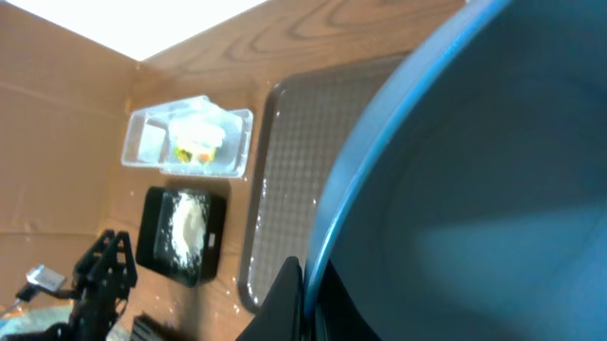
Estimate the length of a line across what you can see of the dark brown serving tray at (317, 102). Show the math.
Real span ~ 40.9 cm
Edge pixels: (238, 280), (341, 66)
Span in pixels = sqrt((341 - 238)**2 + (280 - 66)**2) = 237 px
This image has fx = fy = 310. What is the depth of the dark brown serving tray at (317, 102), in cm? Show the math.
Depth = focal length * real span / span in pixels = 310 * 40.9 / 237 = 53.5 cm
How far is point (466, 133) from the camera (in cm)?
11.9
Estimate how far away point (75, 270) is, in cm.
48.5
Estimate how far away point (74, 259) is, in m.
0.929
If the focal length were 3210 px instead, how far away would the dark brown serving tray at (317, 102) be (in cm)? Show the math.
Depth = focal length * real span / span in pixels = 3210 * 40.9 / 237 = 554.0 cm
